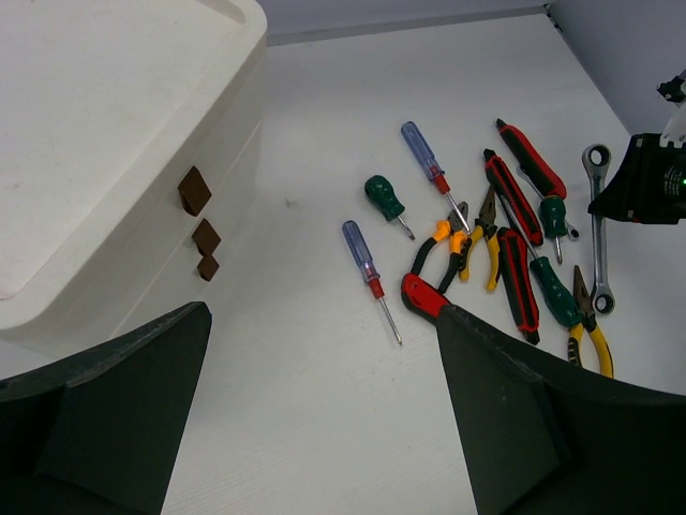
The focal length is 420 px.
**Sorting detections by x ascending, would the white drawer box near <101, 227> come after or before an object sitting exactly at the image centre?**
before

**Suppose the picture is rotated 270 degrees clockwise. Is the white drawer box near <101, 227> then in the top or bottom half?**
bottom

